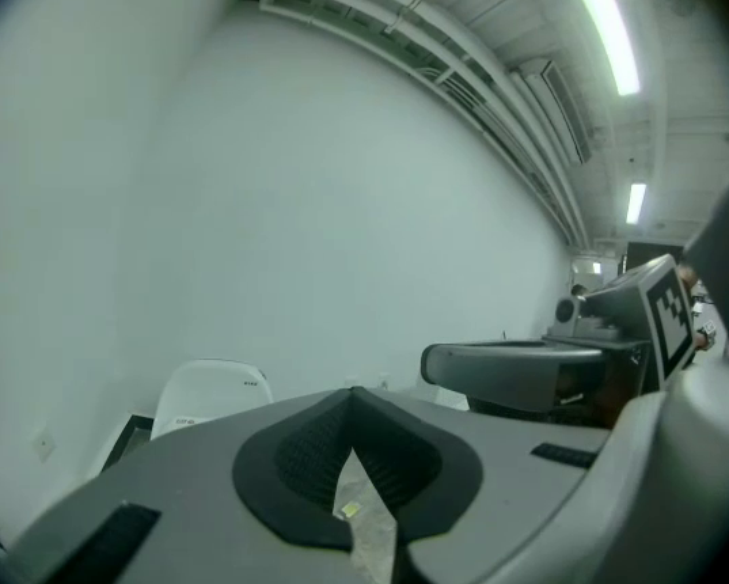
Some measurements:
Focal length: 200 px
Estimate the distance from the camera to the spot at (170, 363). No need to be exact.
62 centimetres
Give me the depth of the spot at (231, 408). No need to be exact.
51 centimetres
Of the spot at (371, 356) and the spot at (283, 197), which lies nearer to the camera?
the spot at (283, 197)
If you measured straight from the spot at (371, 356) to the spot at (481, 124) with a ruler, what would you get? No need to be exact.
178 centimetres
